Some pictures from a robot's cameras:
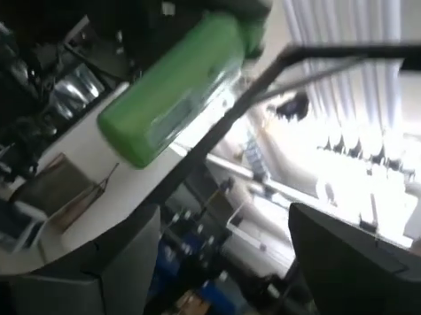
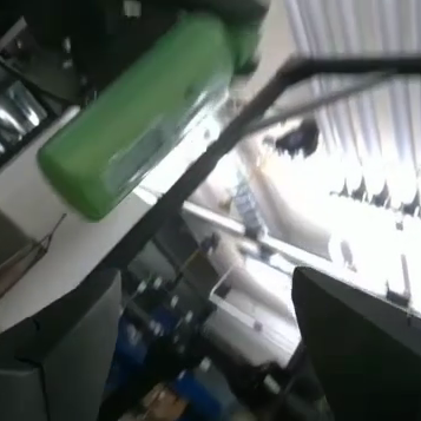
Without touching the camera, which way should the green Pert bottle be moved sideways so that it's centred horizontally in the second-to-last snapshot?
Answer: right
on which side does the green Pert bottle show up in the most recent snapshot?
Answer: left
